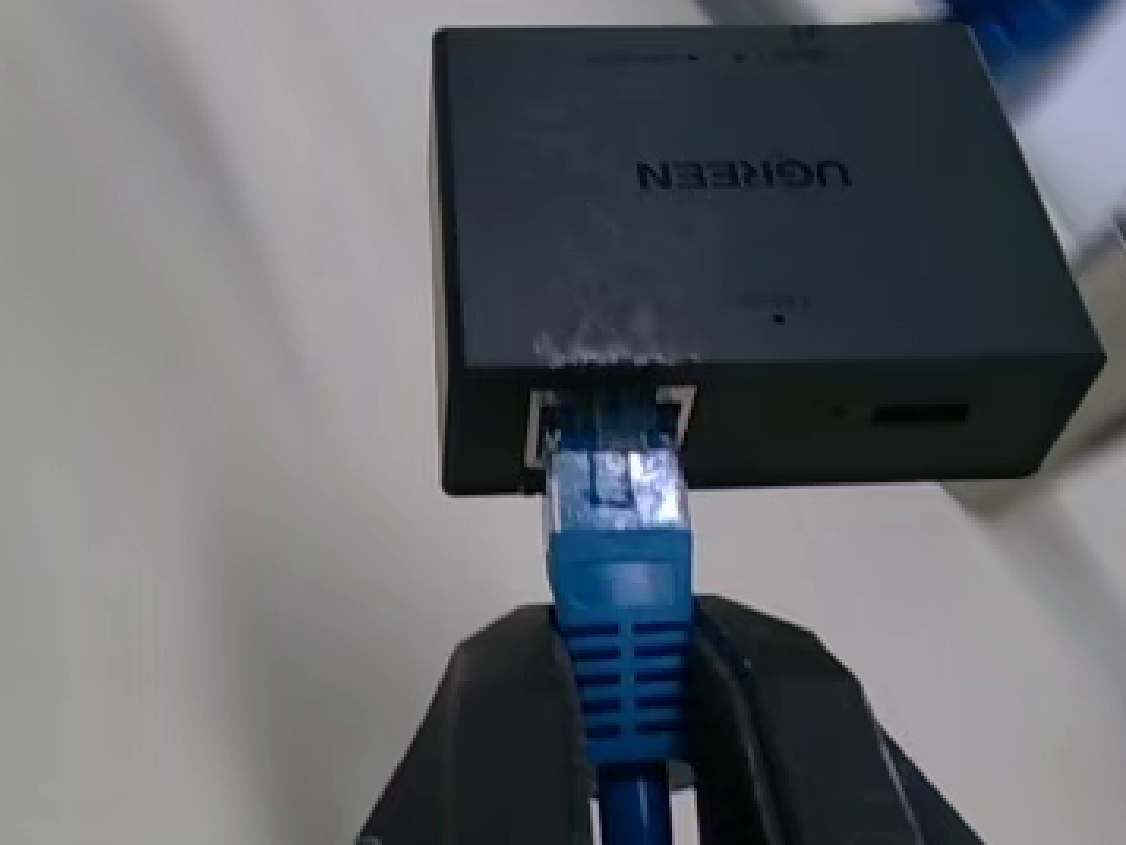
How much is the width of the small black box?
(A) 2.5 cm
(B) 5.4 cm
B

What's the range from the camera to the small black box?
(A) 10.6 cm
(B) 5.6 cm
A

